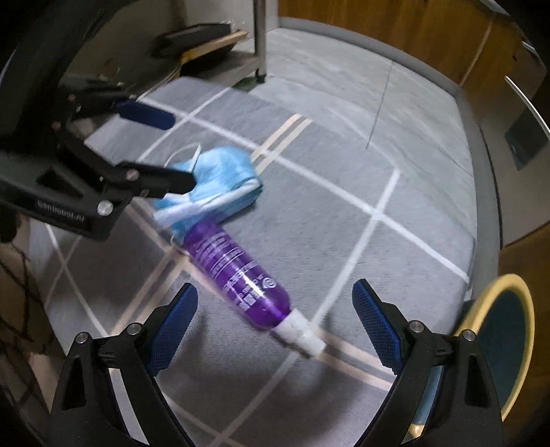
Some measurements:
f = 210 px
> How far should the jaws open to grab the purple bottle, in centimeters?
Around 3 cm
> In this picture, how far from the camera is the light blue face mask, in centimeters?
Around 16 cm
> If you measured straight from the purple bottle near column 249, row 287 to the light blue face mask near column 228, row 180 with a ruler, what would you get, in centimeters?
Around 8 cm
